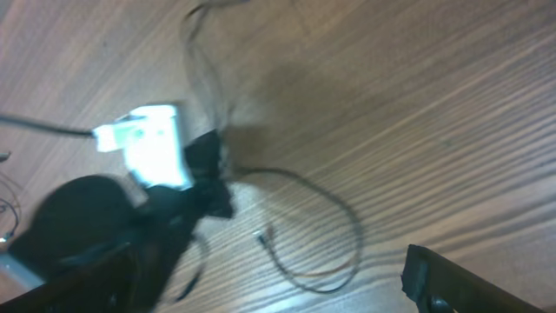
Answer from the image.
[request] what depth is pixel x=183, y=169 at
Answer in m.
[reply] 0.248 m
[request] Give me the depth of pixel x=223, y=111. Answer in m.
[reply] 0.356 m
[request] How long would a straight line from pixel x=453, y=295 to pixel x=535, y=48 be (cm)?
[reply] 27.0 cm
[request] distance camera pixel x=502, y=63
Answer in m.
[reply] 0.245 m
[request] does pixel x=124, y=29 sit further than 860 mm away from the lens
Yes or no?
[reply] No
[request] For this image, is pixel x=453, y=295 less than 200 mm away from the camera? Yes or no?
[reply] Yes
